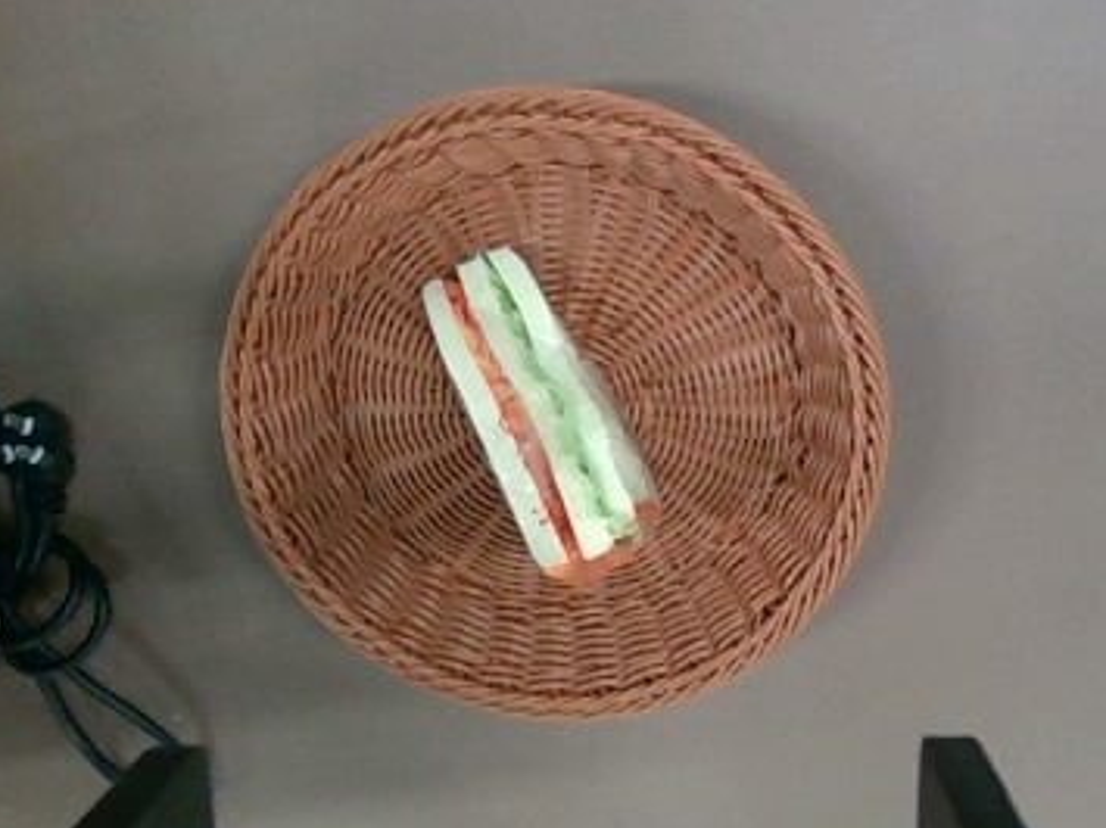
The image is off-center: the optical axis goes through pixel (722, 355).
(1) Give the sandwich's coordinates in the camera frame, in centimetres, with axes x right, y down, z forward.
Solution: (-6.2, 4.2, 48.0)
